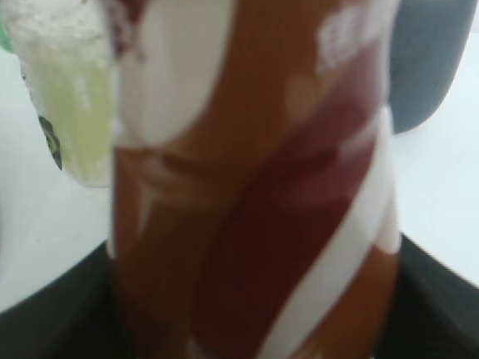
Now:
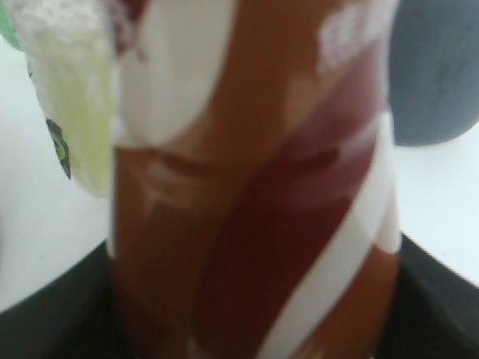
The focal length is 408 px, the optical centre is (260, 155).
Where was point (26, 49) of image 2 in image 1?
[19, 55]
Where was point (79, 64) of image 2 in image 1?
[67, 68]
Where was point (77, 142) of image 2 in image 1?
[67, 137]
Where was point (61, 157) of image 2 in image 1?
[52, 151]
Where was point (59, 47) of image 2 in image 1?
[49, 53]
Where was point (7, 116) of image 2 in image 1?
[2, 115]
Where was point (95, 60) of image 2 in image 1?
[81, 64]
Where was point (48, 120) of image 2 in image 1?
[40, 117]
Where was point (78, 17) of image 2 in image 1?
[65, 28]
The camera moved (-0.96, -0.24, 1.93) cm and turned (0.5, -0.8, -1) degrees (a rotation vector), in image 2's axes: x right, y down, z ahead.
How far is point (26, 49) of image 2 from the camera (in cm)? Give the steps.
In image 1: (19, 55)
Lens distortion: small
With the camera's turn undone = (19, 55) rotated by (-0.5, 0.8, 1) degrees = (29, 55)
Disparity in y = 55 - 49 = 6 px, too small to triangulate
Estimated depth ≈ 12.8 cm
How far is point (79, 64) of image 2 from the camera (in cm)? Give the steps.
In image 1: (67, 68)
Lens distortion: small
With the camera's turn undone = (67, 68) rotated by (-0.5, 0.8, 1) degrees = (76, 69)
Disparity in y = 69 - 64 = 5 px, too small to triangulate
Estimated depth ≈ 12.6 cm
